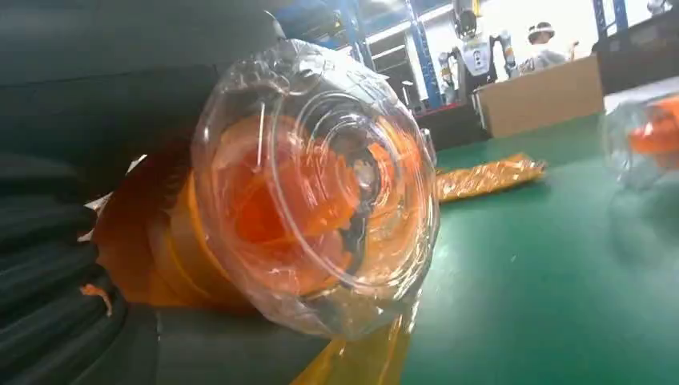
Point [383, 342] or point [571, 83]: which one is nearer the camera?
Point [383, 342]
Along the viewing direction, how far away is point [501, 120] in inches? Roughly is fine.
30 in
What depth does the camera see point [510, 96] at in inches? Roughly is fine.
29 in
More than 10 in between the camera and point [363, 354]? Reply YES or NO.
NO
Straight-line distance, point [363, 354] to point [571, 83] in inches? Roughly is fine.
31 in
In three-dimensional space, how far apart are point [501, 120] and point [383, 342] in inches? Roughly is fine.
29 in
